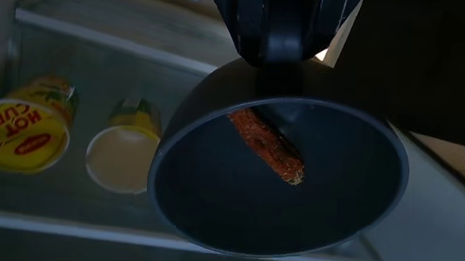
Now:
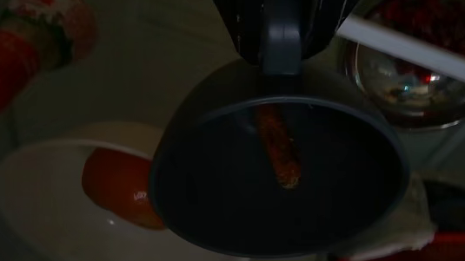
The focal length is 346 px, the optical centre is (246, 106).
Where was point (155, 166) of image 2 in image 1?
on the gripper
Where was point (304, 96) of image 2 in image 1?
on the gripper
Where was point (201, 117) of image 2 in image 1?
on the gripper
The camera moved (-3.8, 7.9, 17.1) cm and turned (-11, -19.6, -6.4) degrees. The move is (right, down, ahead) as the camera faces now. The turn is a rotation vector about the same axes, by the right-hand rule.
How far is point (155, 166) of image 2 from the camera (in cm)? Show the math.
Same point in image 1: it moves with the camera, so can't triangulate
Estimated depth ≈ 10.1 cm
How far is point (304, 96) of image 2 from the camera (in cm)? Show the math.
Same point in image 1: it moves with the camera, so can't triangulate
Estimated depth ≈ 8.5 cm
